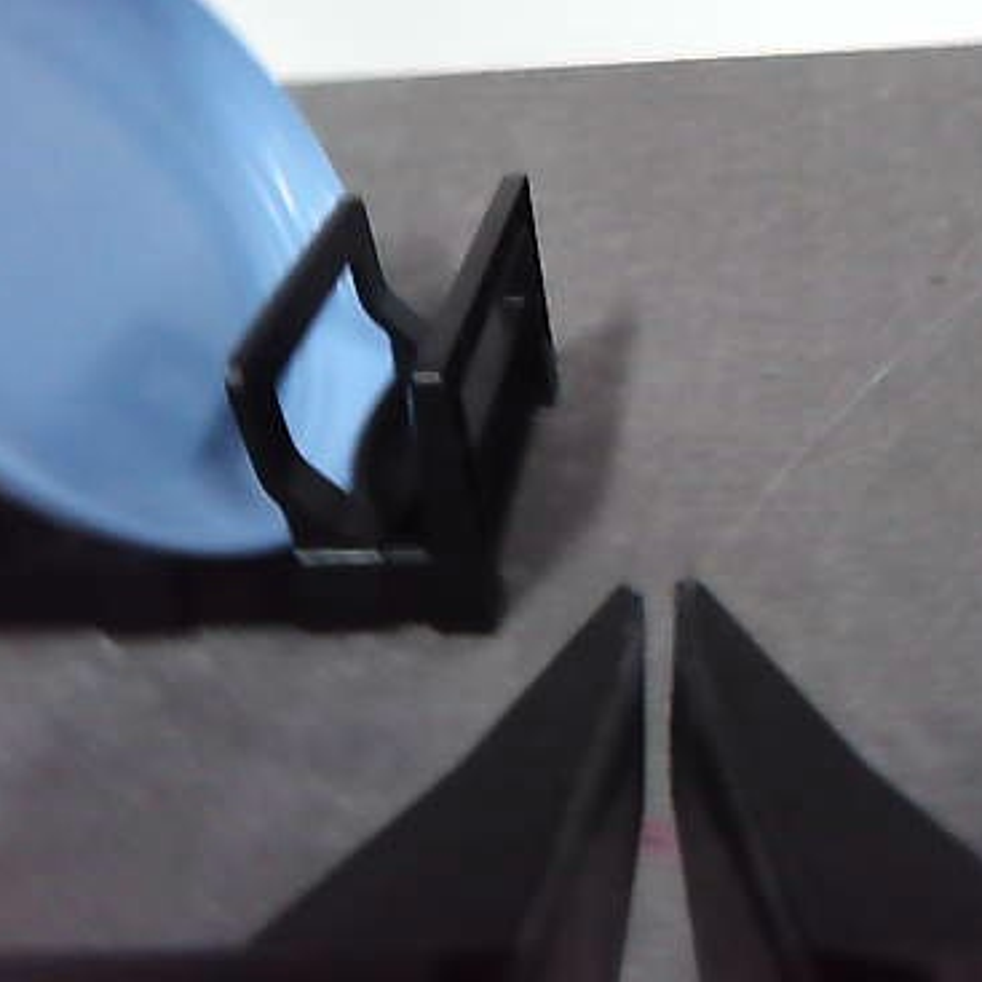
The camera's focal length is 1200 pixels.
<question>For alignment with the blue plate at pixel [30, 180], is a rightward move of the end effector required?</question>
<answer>no</answer>
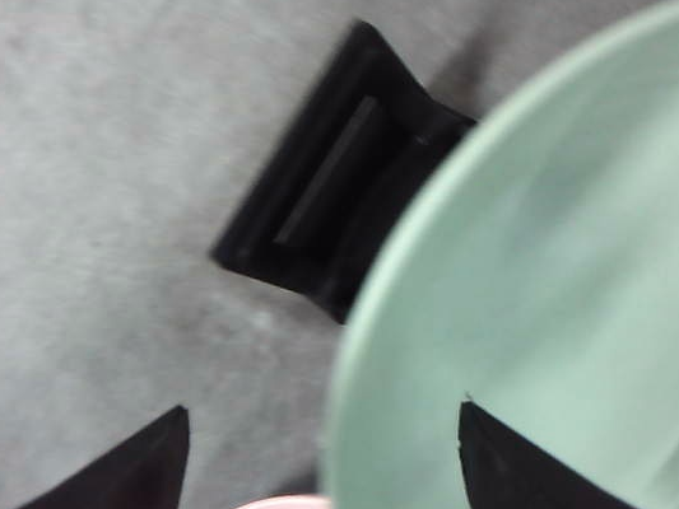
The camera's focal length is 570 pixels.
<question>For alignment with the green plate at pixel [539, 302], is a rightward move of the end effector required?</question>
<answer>yes</answer>
